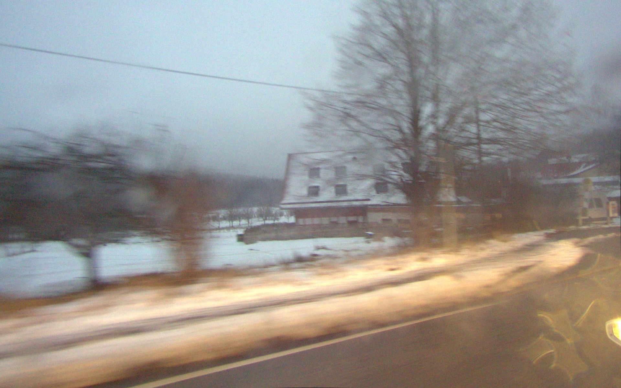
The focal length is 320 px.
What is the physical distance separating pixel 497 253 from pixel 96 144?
13.9 meters

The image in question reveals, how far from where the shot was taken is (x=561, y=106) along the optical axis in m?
9.21

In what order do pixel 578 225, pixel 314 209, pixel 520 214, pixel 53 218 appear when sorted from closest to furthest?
pixel 53 218 → pixel 520 214 → pixel 578 225 → pixel 314 209

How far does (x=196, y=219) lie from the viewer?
22.0 ft

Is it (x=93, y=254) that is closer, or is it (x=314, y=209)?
(x=93, y=254)

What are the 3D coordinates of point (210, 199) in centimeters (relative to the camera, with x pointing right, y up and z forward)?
(-216, -6, 669)

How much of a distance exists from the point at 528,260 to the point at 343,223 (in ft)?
79.9

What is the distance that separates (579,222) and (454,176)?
1714 centimetres

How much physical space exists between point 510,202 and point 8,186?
64.0ft

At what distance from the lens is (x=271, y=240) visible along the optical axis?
111ft

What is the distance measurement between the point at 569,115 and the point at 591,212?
16038 mm

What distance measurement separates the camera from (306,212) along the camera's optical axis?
39.5 meters

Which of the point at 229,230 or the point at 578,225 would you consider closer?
the point at 229,230

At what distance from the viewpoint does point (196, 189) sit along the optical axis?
21.3ft

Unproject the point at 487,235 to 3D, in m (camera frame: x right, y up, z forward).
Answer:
(6.97, -1.50, 12.71)

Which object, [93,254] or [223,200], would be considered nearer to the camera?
[223,200]

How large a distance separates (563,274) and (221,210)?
8215 mm

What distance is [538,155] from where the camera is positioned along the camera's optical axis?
8976 millimetres

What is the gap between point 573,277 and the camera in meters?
7.67

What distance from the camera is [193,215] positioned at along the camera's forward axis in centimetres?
668

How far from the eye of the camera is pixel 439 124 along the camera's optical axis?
13.3 m

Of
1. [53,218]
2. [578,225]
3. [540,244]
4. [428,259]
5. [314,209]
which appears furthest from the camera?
[314,209]

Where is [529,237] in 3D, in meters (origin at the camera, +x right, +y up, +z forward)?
(9.25, -1.68, 13.61)
